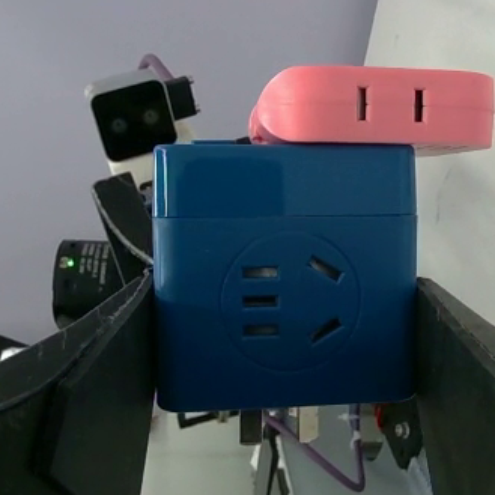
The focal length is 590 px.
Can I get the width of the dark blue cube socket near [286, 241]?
5.6 centimetres.

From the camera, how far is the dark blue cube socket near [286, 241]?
12.7 centimetres.

